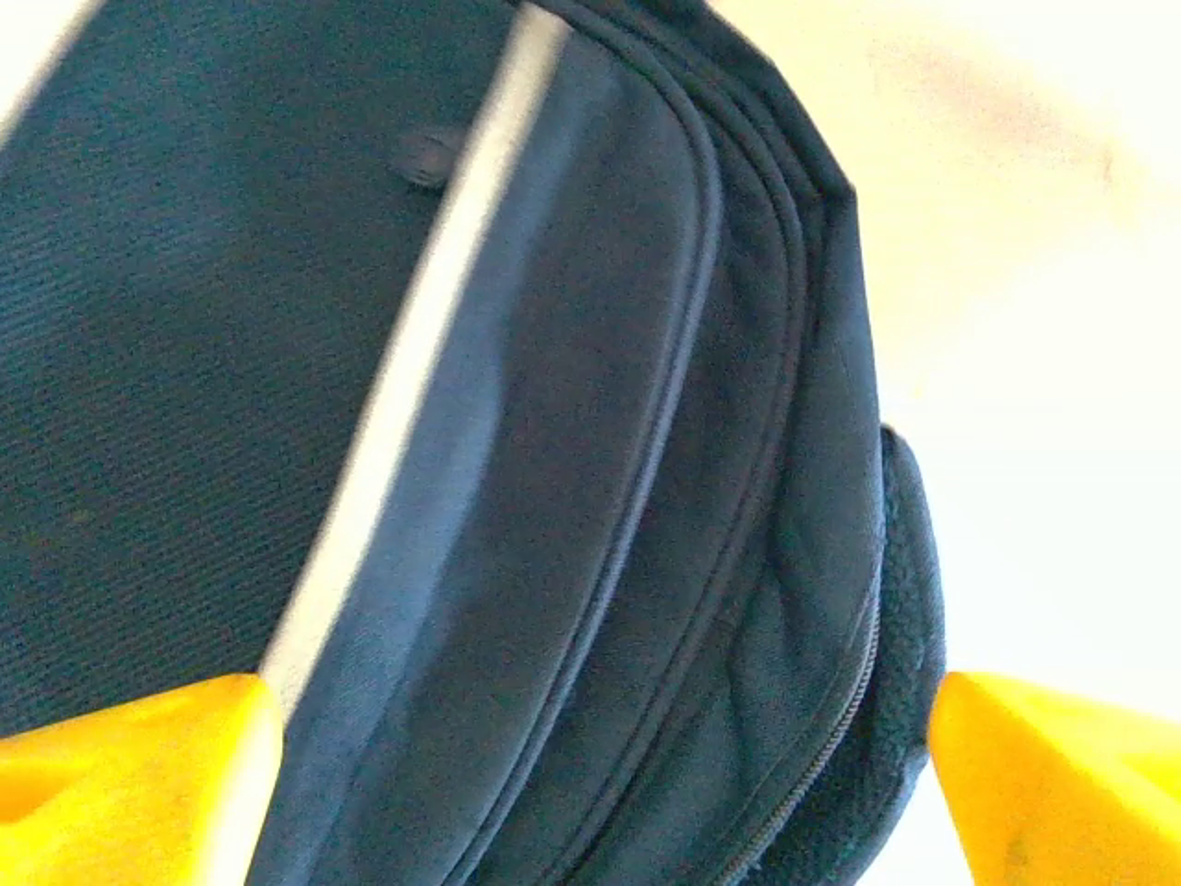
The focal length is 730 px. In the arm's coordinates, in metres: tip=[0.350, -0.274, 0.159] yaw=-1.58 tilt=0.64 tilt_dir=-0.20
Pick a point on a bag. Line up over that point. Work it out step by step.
Bag: pixel (440, 318)
Where the gripper would land: (562, 654)
Error right in the picture ≈ -0.027 m
Error up in the picture ≈ 0.072 m
Picture right, in the arm's axes = (cos(yaw), sin(yaw)) = (cos(-1.58), sin(-1.58)) = (-0.009, -1.000)
Picture up, in the arm's axes = (-sin(yaw), cos(yaw)) = (1.000, -0.009)
Move = error right · picture right + error up · picture up = -0.027 · (-0.009, -1.000) + 0.072 · (1.000, -0.009) = (0.072, 0.026) m
Target = tip + move = (0.350, -0.274) + (0.072, 0.026) = (0.422, -0.248) m
Distance to move = √(0.072² + 0.026²) = 0.077 m
Lined up before the move (within 0.02 m)? 0.077 ≥ 0.02, so no
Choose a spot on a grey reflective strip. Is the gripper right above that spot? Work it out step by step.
Grey reflective strip: pixel (523, 78)
Where the gripper would land: (562, 654)
Error right in the picture ≈ -0.009 m
Error up in the picture ≈ 0.130 m
Picture right, in the arm's axes = (cos(yaw), sin(yaw)) = (cos(-1.58), sin(-1.58)) = (-0.009, -1.000)
Picture up, in the arm's axes = (-sin(yaw), cos(yaw)) = (1.000, -0.009)
Move = error right · picture right + error up · picture up = -0.009 · (-0.009, -1.000) + 0.130 · (1.000, -0.009) = (0.130, 0.008) m
Target = tip + move = (0.350, -0.274) + (0.130, 0.008) = (0.480, -0.266) m
Distance to move = √(0.130² + 0.008²) = 0.130 m
Lined up (within 0.02 m)? 0.130 ≥ 0.02, so no
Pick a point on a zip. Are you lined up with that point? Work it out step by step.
Zip: pixel (794, 802)
Where the gripper would land: (562, 654)
Error right in the picture ≈ 0.054 m
Error up in the picture ≈ -0.036 m
Picture right, in the arm's axes = (cos(yaw), sin(yaw)) = (cos(-1.58), sin(-1.58)) = (-0.009, -1.000)
Picture up, in the arm's axes = (-sin(yaw), cos(yaw)) = (1.000, -0.009)
Move = error right · picture right + error up · picture up = 0.054 · (-0.009, -1.000) + (-0.036) · (1.000, -0.009) = (-0.036, -0.054) m
Target = tip + move = (0.350, -0.274) + (-0.036, -0.054) = (0.314, -0.328) m
Distance to move = √((-0.036)² + (-0.054)²) = 0.065 m
Lined up (within 0.02 m)? 0.065 ≥ 0.02, so no
